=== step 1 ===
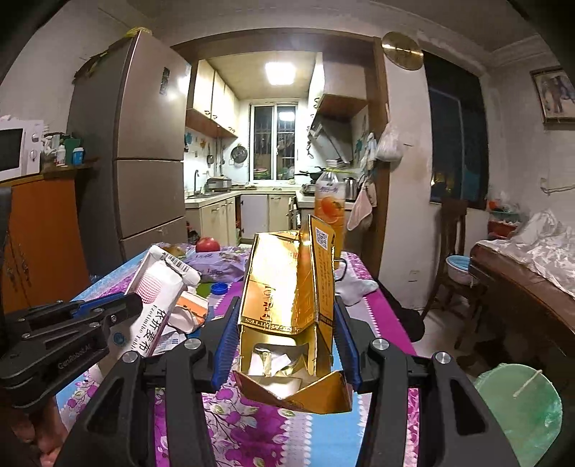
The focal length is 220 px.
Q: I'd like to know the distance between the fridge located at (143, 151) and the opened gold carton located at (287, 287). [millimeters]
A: approximately 1089 millimeters
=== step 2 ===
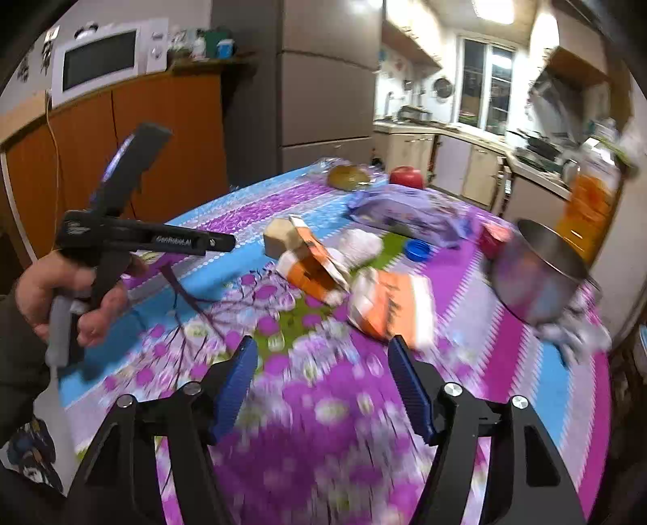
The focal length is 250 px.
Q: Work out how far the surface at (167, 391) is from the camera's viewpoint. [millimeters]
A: approximately 170 millimeters
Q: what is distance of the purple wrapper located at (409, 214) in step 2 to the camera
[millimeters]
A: approximately 342 millimeters
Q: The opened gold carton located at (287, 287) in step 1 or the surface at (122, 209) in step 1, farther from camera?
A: the surface at (122, 209) in step 1
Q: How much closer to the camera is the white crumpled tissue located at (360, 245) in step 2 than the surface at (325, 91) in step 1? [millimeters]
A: 1124 millimeters
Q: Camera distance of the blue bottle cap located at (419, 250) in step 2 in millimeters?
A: approximately 333 millimeters
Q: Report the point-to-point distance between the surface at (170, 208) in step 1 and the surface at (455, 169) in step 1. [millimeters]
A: approximately 2102 millimeters
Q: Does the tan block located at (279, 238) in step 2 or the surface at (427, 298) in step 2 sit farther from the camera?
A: the tan block located at (279, 238) in step 2
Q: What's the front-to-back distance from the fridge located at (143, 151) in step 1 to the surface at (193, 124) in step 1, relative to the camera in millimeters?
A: approximately 1330 millimeters
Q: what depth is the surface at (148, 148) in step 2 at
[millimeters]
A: approximately 134 millimeters
